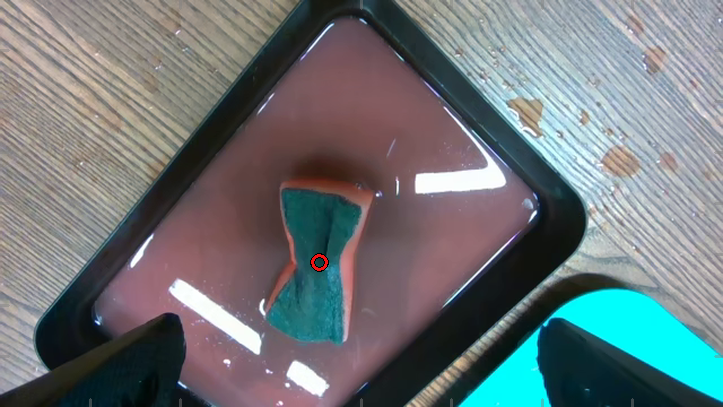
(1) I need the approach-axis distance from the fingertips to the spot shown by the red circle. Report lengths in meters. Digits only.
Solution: 0.100
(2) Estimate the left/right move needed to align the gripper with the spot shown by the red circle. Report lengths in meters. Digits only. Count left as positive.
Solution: +0.024
